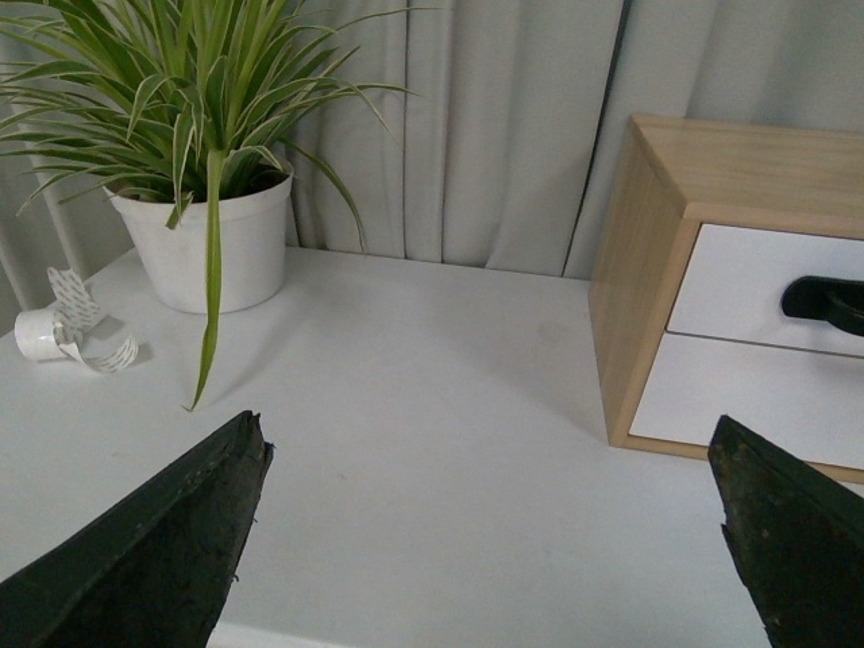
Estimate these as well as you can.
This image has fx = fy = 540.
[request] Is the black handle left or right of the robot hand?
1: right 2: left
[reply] 1
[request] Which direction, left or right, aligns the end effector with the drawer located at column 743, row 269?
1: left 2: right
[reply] 2
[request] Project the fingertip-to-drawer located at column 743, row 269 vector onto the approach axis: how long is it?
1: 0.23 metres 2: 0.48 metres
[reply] 1
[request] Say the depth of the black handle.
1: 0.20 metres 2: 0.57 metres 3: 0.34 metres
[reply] 3
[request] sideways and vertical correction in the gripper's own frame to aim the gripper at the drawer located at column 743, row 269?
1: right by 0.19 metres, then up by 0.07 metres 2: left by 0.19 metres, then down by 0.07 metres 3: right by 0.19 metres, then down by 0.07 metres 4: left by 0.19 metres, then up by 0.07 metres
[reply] 3
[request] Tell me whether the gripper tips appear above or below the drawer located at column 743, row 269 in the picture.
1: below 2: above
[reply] 1
